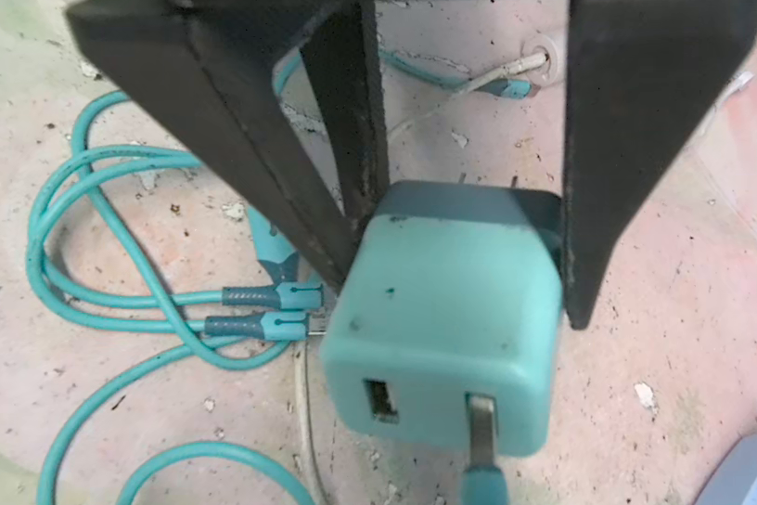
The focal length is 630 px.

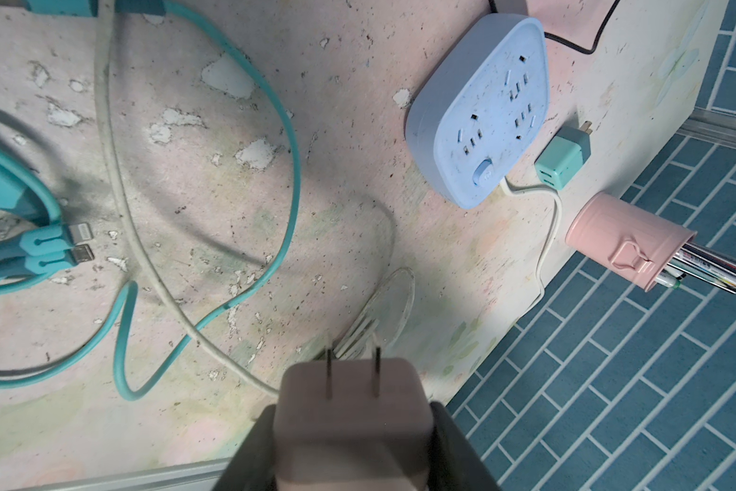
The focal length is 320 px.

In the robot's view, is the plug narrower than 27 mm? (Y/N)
N
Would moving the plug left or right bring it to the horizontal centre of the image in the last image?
left
